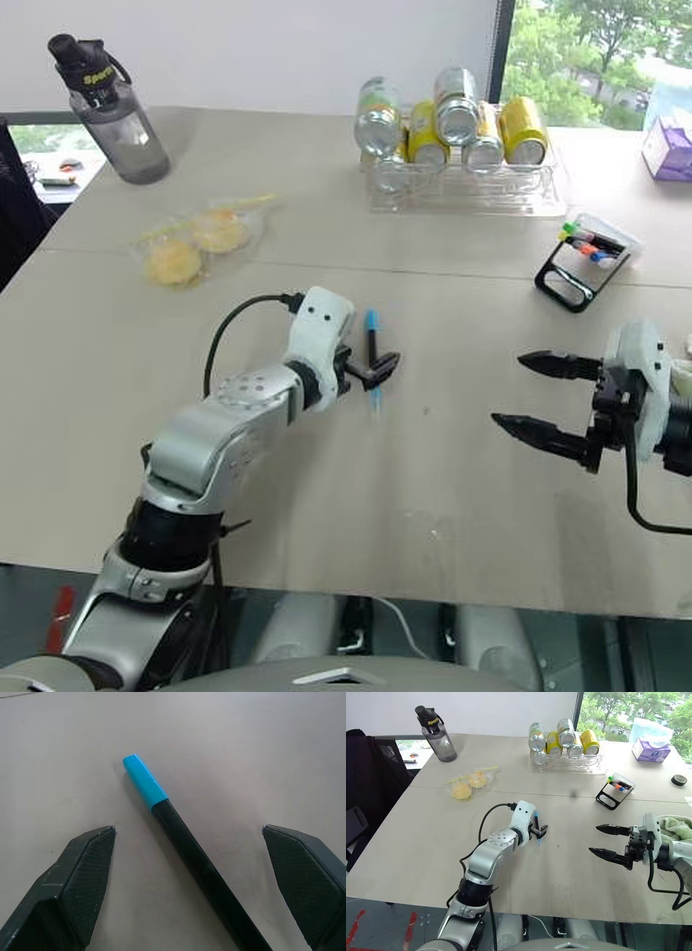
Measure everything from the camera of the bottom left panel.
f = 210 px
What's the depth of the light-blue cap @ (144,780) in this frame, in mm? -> 108 mm
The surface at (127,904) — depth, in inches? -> 3.5 in
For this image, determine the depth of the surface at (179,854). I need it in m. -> 0.098 m
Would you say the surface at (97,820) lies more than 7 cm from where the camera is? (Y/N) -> Y
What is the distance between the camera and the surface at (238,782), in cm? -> 12.2 cm
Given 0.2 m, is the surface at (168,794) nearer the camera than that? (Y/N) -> Y
